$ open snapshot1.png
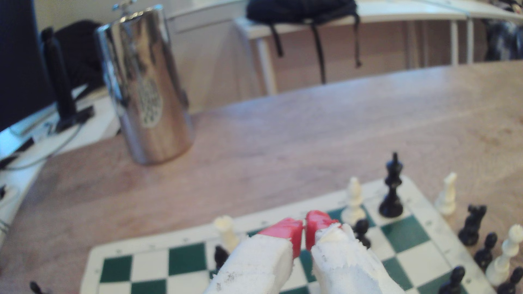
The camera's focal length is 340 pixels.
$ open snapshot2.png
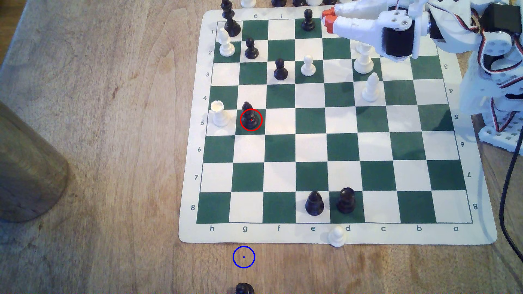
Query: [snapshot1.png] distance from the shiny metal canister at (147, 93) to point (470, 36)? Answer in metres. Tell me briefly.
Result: Around 1.771 metres, point to point.
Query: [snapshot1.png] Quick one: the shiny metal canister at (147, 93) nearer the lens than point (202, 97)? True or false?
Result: True.
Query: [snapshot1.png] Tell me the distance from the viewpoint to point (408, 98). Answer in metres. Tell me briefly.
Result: It's 0.494 metres away.
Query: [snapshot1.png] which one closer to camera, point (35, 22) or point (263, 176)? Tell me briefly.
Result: Should be point (263, 176).
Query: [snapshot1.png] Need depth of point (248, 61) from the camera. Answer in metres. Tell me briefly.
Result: The depth is 1.816 metres.
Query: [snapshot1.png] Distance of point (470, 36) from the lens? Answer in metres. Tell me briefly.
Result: I'd say 1.475 metres.
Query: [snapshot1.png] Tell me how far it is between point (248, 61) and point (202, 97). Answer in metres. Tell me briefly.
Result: Approximately 0.332 metres.
